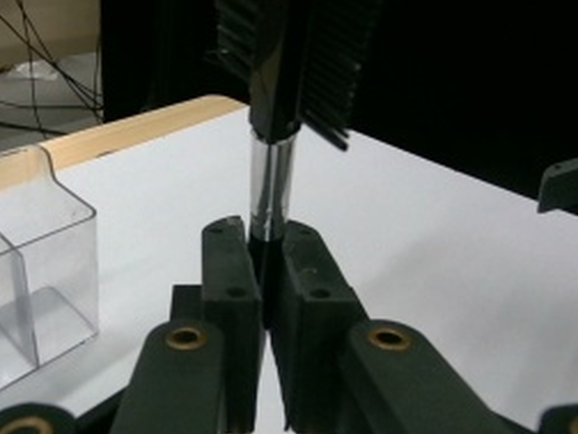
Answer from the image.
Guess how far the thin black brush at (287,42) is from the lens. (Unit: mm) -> Close to 78 mm.
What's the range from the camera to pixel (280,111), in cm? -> About 8.4 cm.
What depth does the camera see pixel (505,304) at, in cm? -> The camera is 38.8 cm from pixel (505,304).
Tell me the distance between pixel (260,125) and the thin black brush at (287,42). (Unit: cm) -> Roughly 1.5 cm in a straight line.
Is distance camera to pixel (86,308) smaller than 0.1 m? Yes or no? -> No
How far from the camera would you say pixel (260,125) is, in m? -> Maybe 0.086 m.
